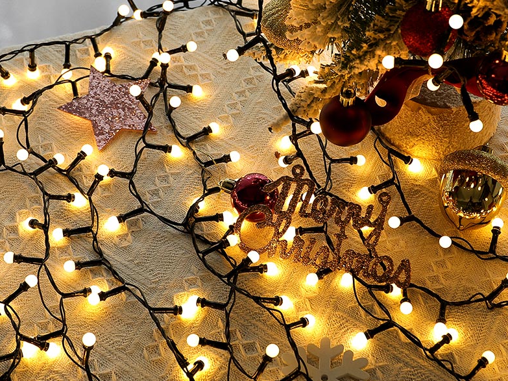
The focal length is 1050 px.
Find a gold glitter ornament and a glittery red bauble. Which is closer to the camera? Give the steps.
Gold glitter ornament: pixel (474, 186), depth ≈ 76.3 cm
Glittery red bauble: pixel (503, 79), depth ≈ 66.6 cm
Compare the depths: 66.6 < 76.3
Closer to the camera: glittery red bauble
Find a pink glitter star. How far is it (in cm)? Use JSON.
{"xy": [109, 108], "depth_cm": 85.3}
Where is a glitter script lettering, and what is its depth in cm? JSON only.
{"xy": [327, 217], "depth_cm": 74.0}
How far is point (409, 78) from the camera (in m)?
0.75
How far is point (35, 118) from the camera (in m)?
0.85
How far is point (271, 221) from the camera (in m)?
0.75
